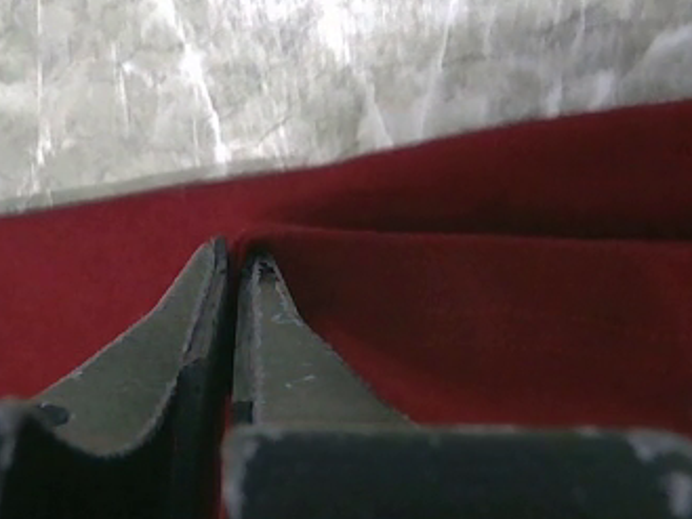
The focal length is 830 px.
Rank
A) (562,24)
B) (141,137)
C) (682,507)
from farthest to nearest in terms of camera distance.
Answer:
(141,137), (562,24), (682,507)

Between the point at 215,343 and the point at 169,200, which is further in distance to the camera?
the point at 169,200

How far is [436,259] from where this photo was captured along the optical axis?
156mm

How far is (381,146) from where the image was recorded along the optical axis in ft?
0.532

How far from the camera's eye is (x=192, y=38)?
0.539ft

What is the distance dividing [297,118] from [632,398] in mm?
81

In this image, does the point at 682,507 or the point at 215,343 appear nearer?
the point at 682,507

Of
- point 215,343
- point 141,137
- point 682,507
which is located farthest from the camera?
point 141,137

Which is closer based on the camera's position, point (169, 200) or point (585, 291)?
point (585, 291)

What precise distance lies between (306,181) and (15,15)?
76mm

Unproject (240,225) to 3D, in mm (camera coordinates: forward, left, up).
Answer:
(174, 22, 7)

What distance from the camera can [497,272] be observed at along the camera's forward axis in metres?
0.153

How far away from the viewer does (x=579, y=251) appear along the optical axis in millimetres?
148

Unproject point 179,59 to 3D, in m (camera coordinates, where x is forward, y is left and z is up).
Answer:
(0.167, 0.035, 0.042)

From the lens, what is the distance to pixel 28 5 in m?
0.172

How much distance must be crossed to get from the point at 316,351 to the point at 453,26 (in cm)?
7.8

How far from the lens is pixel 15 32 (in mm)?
176

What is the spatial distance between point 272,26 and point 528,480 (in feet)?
0.453

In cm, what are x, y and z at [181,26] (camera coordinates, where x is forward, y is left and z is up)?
(16.4, 3.4, 4.8)

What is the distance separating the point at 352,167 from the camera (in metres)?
0.164

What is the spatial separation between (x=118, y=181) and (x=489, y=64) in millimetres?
86

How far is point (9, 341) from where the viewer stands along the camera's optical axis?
0.666 feet
